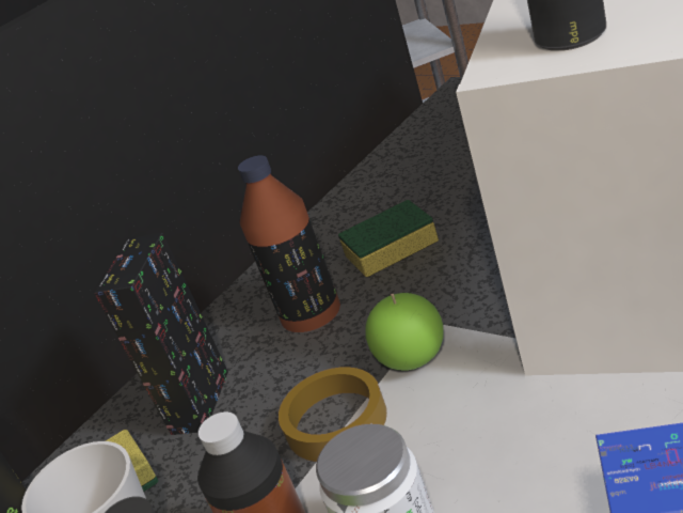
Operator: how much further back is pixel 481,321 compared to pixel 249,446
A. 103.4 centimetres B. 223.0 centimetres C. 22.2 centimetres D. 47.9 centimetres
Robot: C
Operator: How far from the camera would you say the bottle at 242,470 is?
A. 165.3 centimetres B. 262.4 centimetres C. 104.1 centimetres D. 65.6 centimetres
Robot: D
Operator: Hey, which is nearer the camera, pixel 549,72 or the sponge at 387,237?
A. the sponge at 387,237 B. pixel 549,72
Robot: B
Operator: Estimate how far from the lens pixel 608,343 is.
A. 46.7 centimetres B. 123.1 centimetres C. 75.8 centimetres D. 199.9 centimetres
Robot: C
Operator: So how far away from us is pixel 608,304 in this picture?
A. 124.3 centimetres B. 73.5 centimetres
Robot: B
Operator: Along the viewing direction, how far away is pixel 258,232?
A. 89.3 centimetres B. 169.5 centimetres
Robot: A
